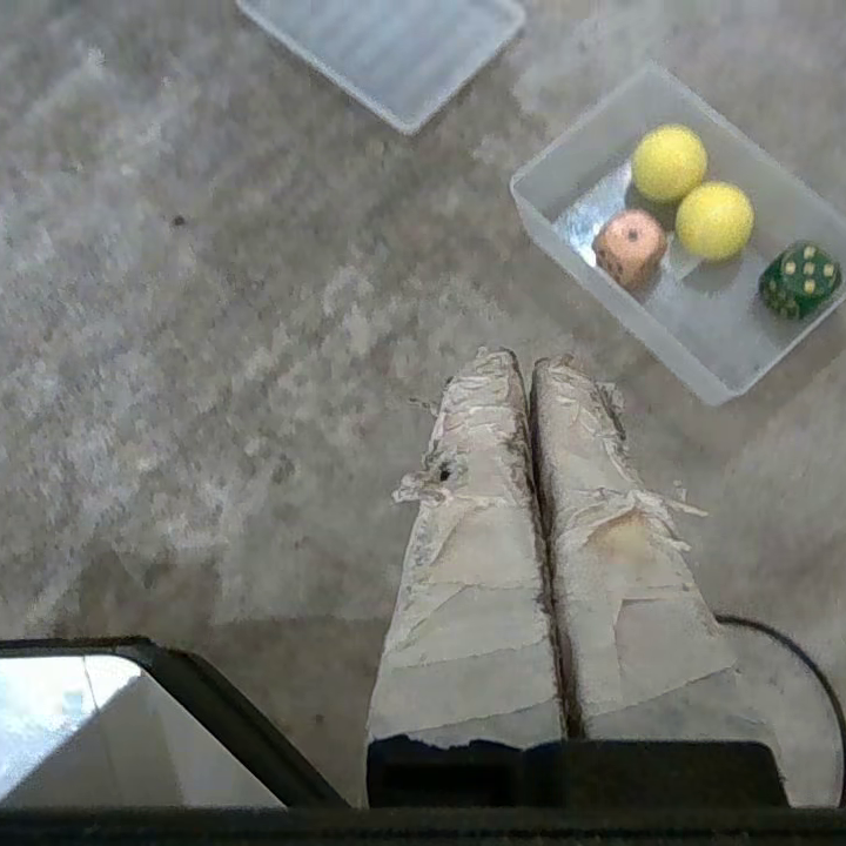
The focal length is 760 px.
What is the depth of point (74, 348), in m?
0.745
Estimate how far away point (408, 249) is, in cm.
73.5
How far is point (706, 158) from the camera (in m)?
0.674
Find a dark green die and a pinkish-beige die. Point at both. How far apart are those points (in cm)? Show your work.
Dark green die: pixel (798, 279), depth ≈ 63.5 cm
Pinkish-beige die: pixel (629, 248), depth ≈ 65.7 cm
Gap in the image plane ≈ 14.2 cm
Depth gap = 65.7 - 63.5 = 2.2 cm
Straight-line distance = √(gap in the image plane² + depth gap²) = √(14.2² + 2.2²) = 14.4 cm
